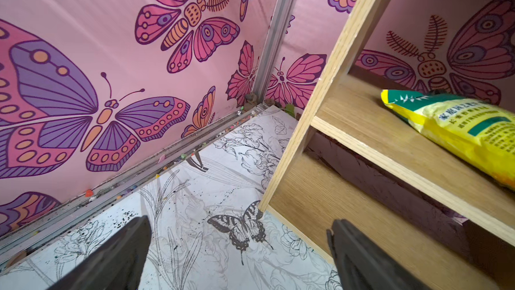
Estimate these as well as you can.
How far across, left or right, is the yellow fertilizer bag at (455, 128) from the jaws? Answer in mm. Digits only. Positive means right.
202

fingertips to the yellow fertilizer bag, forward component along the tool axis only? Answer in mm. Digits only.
97

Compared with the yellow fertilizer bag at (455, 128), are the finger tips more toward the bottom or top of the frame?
bottom

